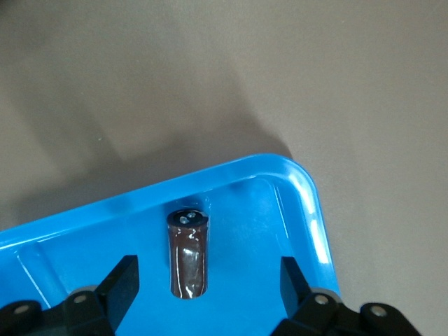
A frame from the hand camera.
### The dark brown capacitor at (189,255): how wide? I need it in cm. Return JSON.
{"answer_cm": 2.6}

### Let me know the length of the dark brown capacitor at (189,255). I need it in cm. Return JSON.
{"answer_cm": 6.7}

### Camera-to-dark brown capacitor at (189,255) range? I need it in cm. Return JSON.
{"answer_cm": 18.9}

